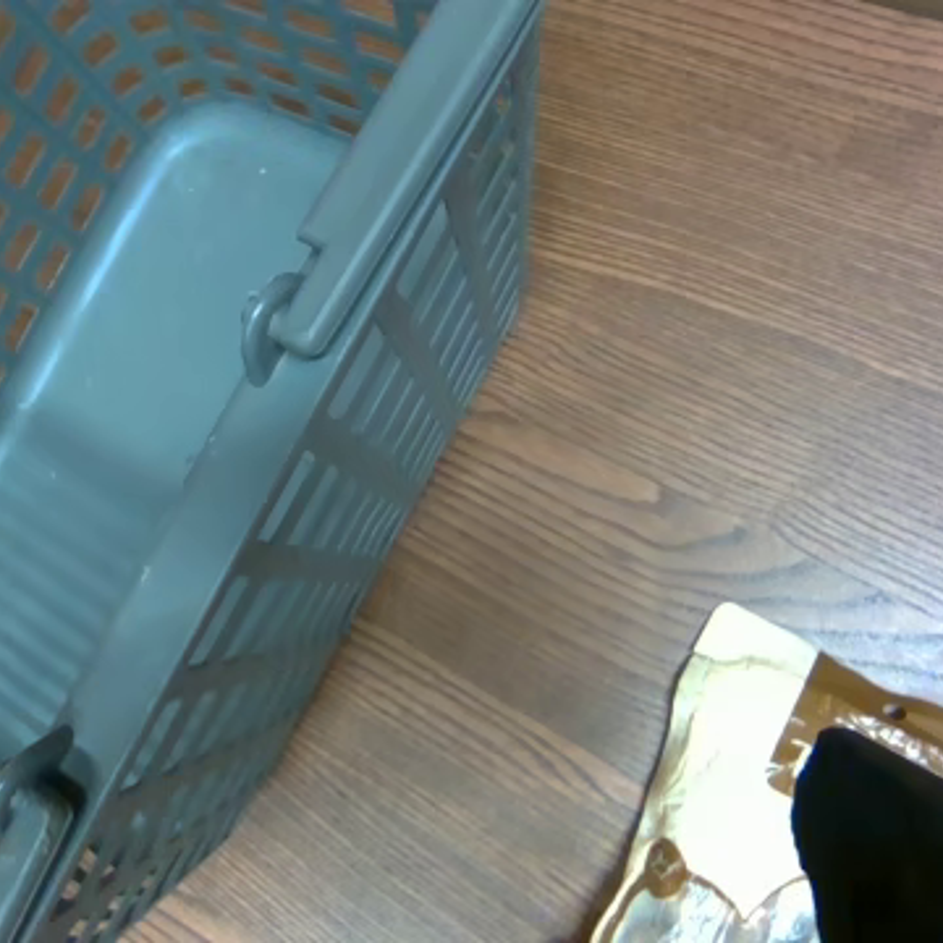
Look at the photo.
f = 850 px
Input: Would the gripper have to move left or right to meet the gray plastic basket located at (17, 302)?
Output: left
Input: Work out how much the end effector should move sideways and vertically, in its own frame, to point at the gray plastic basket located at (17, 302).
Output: left 177 mm, down 42 mm
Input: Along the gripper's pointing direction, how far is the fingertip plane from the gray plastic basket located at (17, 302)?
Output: 365 mm
